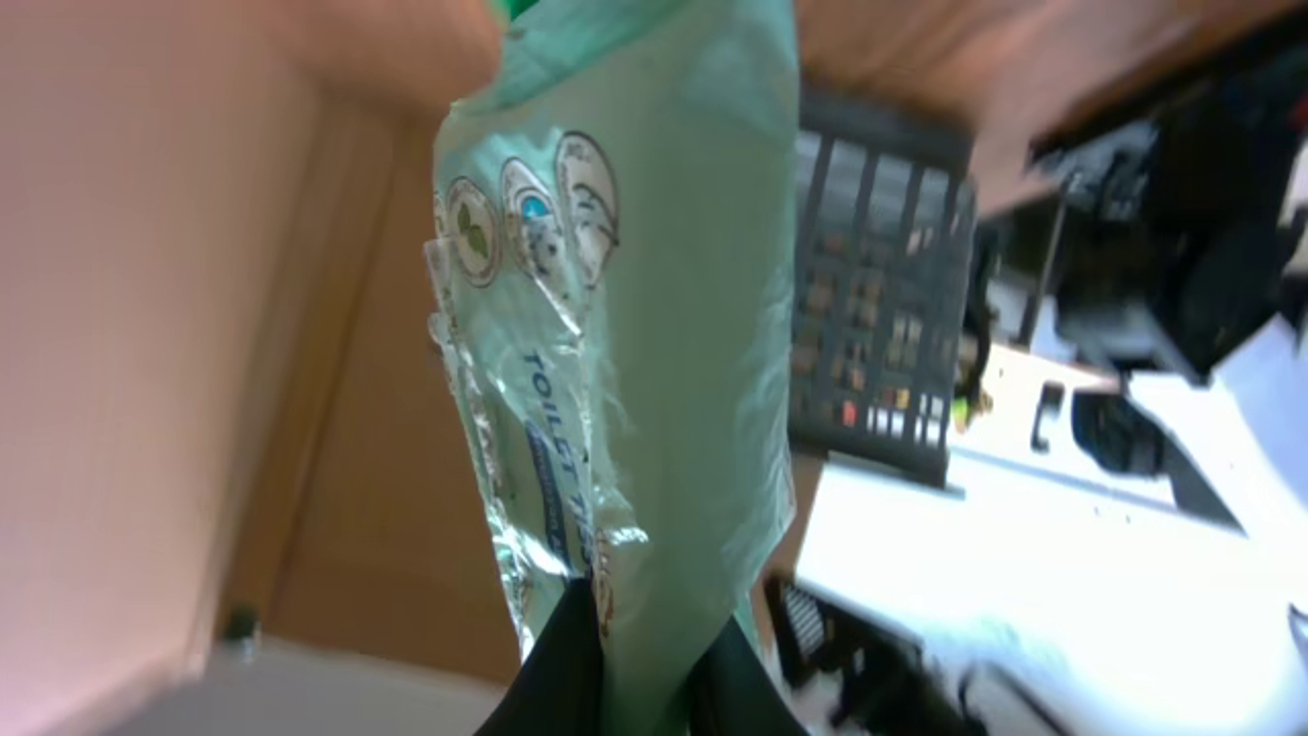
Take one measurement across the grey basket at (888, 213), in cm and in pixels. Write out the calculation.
True size ≈ 26.0 cm
Edges: (859, 455), (892, 111)
Size in the image = √((892 − 859)² + (455 − 111)²) = 346 px
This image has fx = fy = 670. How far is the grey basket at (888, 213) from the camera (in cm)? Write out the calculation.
Depth = focal length × true size ÷ size in the image = 670 × 26.0 ÷ 346 = 50.3 cm
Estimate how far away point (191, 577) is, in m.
0.85
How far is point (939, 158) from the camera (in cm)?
50.1
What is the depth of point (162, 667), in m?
0.84
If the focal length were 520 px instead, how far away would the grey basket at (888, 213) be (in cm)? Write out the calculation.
Depth = focal length × true size ÷ size in the image = 520 × 26.0 ÷ 346 = 39.1 cm
